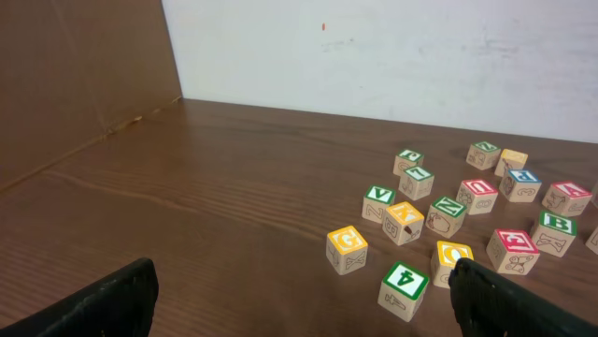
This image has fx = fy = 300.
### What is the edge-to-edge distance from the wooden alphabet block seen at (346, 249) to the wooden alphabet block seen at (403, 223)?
Approx. 1.8 inches

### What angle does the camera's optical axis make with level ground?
Approx. 33 degrees

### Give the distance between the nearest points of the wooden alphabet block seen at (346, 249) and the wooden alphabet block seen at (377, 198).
Approx. 2.1 inches

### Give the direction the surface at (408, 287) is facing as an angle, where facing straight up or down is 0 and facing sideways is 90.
Approx. 1 degree

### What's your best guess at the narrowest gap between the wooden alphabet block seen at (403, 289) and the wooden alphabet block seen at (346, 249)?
Approx. 1.2 inches

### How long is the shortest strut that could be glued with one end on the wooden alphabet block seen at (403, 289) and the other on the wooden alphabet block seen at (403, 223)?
Approx. 2.1 inches

